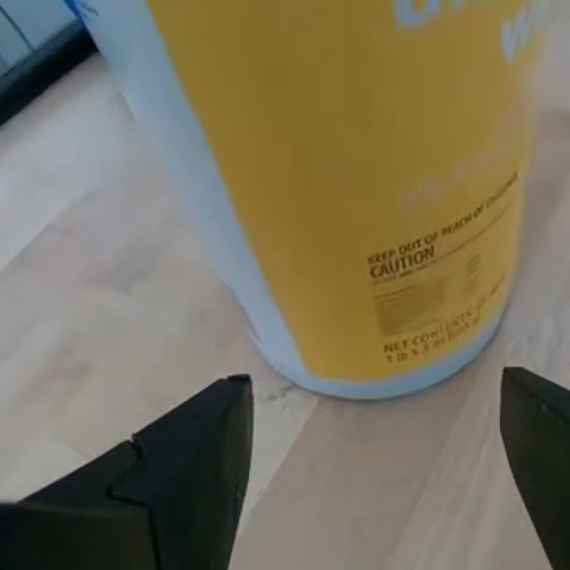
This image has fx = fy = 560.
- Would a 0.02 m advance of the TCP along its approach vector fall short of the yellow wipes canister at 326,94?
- No
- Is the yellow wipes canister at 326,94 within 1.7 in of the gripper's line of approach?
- No
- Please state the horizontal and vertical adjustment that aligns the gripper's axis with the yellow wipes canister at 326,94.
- Left by 0.009 m; up by 0.055 m
